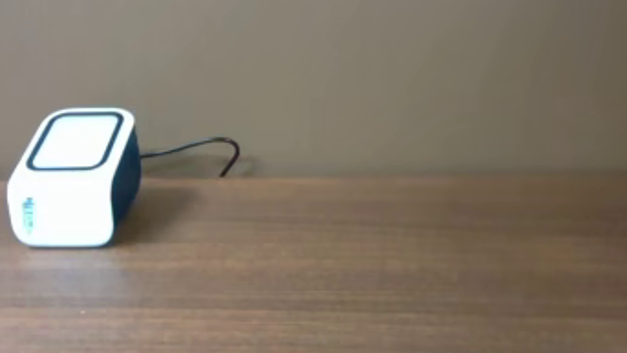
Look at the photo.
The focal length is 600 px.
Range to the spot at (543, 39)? 57.3 centimeters.
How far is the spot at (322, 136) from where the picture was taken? 62.6 centimeters.
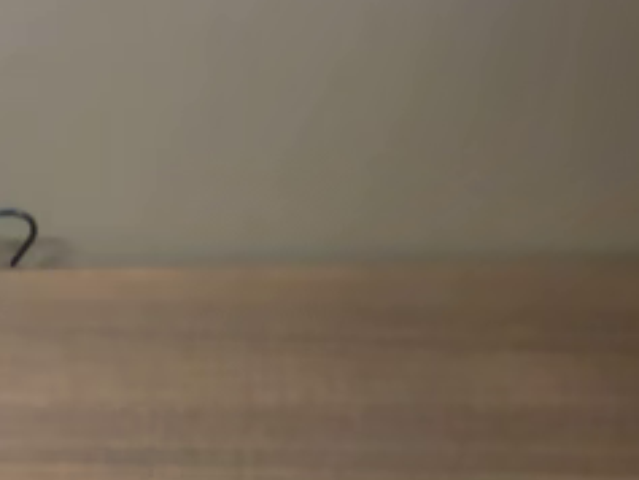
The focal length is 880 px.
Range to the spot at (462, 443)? 44.0 centimeters.
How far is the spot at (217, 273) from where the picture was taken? 61.1 centimeters.
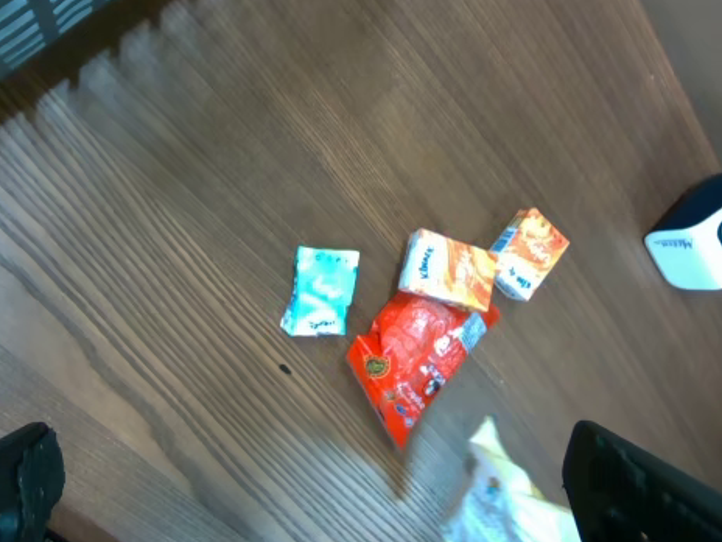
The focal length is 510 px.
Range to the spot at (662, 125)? 57.8 centimeters.
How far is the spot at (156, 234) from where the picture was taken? 37.2 centimeters.
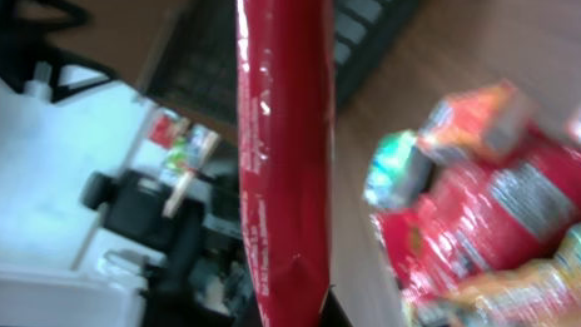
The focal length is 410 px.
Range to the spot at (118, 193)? 263.6 centimeters.
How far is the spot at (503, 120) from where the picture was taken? 26.0 centimeters.
